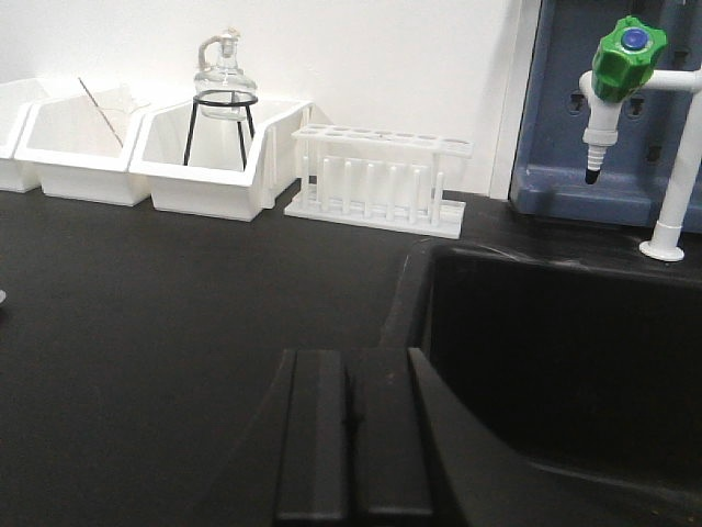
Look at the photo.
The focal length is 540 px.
How wide is the green knob at 625,49 from the gripper's point of view? A rough figure will do.
=> 5 centimeters
What is the real-world size of the green knob at 625,49 at its longest? A rough figure will do.
=> 7 centimeters
Estimate the true distance between the green knob at 625,49 and the black sink at 570,342. A rough figure will do.
=> 35 centimeters
